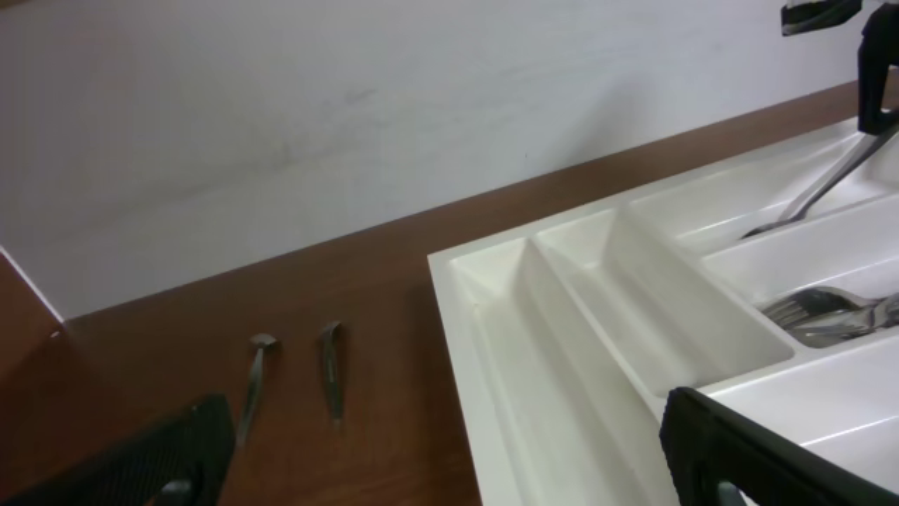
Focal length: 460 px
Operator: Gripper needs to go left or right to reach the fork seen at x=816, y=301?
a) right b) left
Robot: a
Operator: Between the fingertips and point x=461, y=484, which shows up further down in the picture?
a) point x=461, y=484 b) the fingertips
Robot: a
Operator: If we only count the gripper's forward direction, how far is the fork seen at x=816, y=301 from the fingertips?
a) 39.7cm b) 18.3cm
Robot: b
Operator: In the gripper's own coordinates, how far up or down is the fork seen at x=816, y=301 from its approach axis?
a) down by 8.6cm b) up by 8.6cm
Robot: a
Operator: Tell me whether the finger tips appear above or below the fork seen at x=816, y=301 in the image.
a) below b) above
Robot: a
